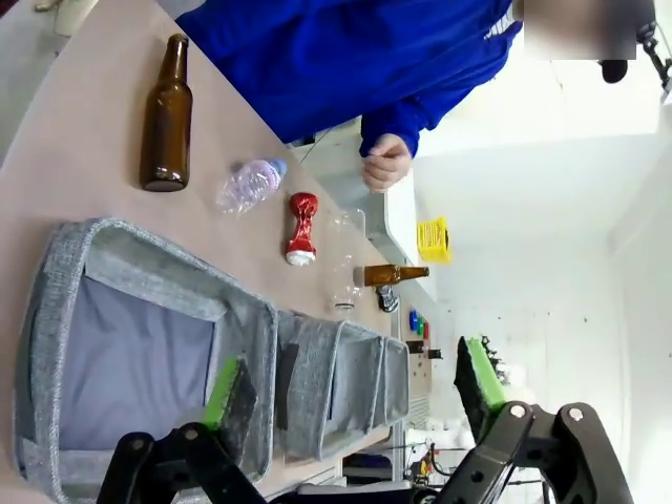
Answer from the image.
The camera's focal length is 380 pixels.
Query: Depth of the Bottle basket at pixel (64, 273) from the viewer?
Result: Roughly 0.7 feet
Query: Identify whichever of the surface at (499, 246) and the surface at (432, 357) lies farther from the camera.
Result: The surface at (499, 246)
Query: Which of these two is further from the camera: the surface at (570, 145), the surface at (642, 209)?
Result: The surface at (642, 209)
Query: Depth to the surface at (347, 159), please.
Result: Roughly 7.8 feet
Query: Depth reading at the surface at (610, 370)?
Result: Roughly 9.6 feet
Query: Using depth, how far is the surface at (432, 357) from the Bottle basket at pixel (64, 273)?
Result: Roughly 10.6 feet
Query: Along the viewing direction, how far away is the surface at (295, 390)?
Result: Roughly 1.7 feet
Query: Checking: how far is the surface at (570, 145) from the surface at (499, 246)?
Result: Roughly 5.9 feet
